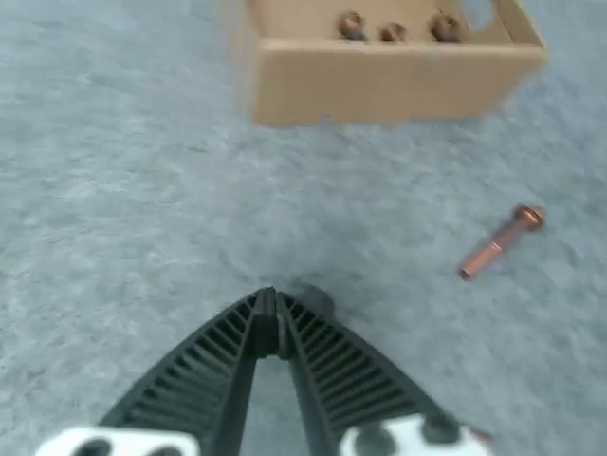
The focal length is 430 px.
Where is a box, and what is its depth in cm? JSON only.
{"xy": [300, 75], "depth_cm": 25.6}
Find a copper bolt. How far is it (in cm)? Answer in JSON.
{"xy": [527, 218], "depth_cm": 28.7}
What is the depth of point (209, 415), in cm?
8.2
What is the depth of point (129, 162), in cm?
25.9
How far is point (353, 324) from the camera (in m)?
0.246
